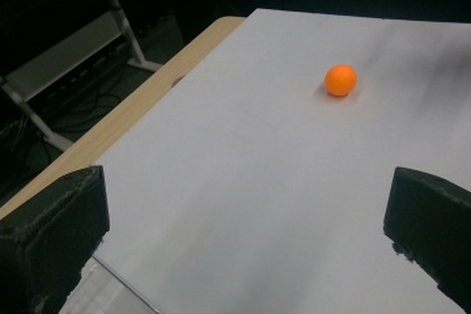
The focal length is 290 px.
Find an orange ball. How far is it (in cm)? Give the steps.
Location: (342, 79)
Edge pixels: (330, 69), (349, 89)
Span in the image = sqrt((349 - 330)^2 + (89 - 69)^2) = 28 px
Real span: about 3.6 cm
Distance from the camera = focal length * real span / span in the image = 290 * 3.6 / 28 = 37.3 cm
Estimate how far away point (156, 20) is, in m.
2.27
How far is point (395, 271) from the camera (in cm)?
24.2
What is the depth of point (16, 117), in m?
1.62
